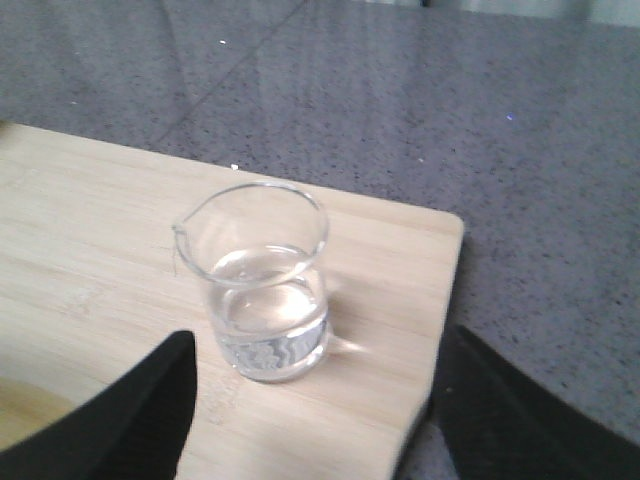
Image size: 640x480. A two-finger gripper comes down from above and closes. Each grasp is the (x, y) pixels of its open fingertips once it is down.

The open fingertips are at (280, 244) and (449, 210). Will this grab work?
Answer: No

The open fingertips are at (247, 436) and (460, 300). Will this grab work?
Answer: No

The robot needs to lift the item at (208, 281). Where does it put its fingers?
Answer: [[161, 307], [359, 269]]

